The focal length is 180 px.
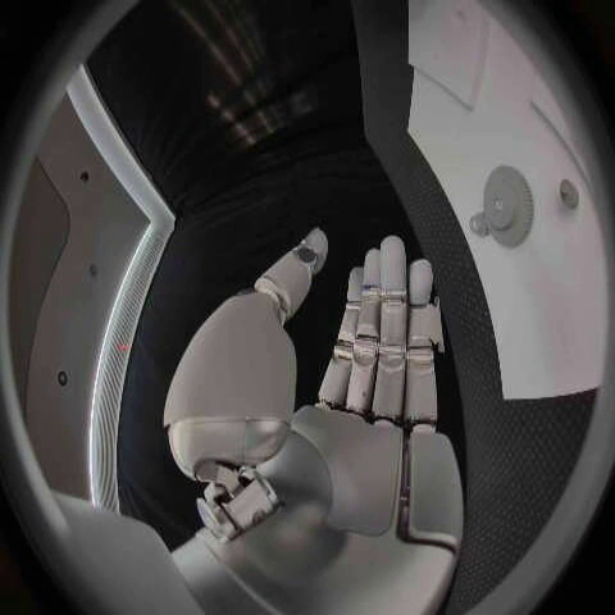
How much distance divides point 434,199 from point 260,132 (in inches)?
53.07

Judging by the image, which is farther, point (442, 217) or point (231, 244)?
point (231, 244)

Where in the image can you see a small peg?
(569, 195)

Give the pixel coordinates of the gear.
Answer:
(511,200)

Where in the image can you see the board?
(552, 309)

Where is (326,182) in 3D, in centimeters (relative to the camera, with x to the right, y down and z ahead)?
(9.4, -59.0, 92.7)

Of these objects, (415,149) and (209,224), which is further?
(209,224)

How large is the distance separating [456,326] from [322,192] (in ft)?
2.913

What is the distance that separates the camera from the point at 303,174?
1011 millimetres

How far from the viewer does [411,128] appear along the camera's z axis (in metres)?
0.226

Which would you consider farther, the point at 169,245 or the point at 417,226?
the point at 169,245

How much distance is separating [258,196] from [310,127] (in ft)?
2.001

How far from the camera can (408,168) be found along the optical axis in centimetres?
29.7

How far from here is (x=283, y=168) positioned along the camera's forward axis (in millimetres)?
1097

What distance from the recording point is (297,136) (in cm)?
111.4

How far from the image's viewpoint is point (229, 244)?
98.4cm

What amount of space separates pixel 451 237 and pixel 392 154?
10.92 inches

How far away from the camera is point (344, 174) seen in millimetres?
906

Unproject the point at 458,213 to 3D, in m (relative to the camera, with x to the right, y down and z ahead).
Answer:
(0.204, -0.104, 0.175)

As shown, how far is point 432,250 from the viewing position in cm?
27.3
